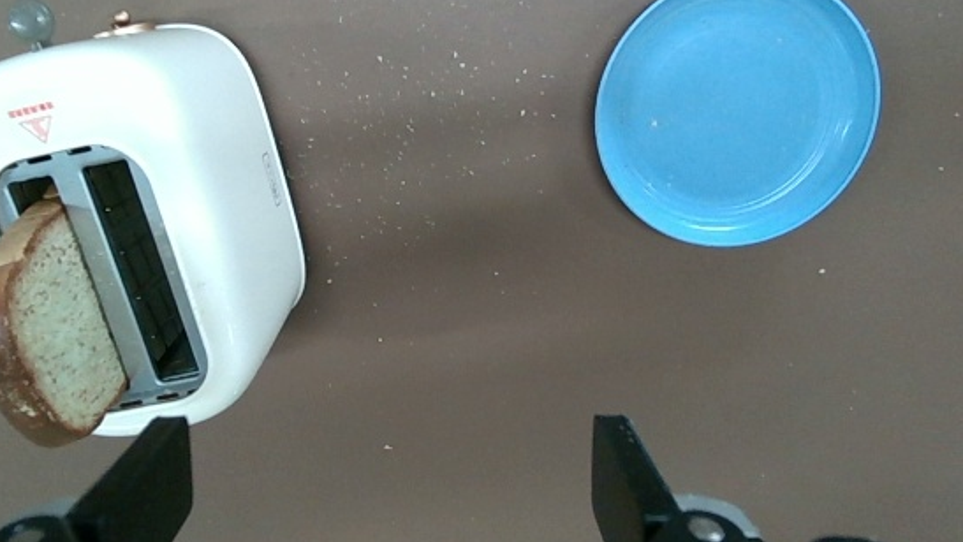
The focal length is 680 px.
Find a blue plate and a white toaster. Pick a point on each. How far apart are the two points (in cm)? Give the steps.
Blue plate: at (740, 104), depth ≈ 49.0 cm
White toaster: at (205, 185), depth ≈ 35.9 cm
Offset across the image ≈ 34.5 cm
Depth offset = 49.0 - 35.9 = 13.1 cm
Straight-line distance = √(offset across the image² + depth offset²) = √(34.5² + 13.1²) = 36.9 cm
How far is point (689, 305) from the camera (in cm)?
53.9
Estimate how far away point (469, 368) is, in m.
0.554
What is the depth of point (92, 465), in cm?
58.2
